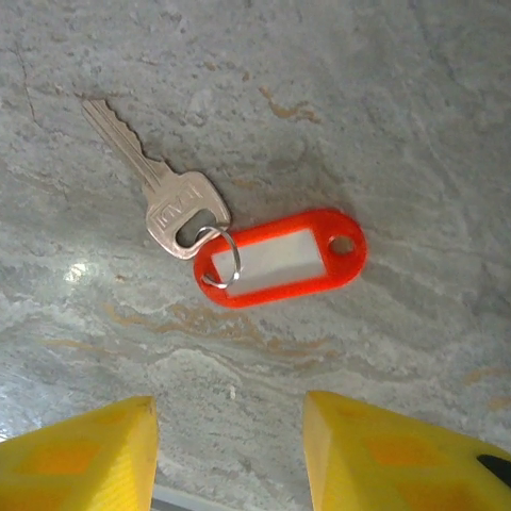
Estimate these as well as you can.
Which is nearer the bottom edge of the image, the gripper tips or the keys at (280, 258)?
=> The gripper tips are nearer the bottom of the image than the keys at (280, 258).
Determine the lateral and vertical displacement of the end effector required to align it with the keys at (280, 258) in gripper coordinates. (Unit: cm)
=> The gripper should go 1.4 cm to the right and 2.3 cm up.
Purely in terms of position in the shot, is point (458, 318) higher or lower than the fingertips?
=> Point (458, 318) is higher in the shot.
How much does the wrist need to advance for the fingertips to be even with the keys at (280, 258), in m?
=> 0.033 m or so.
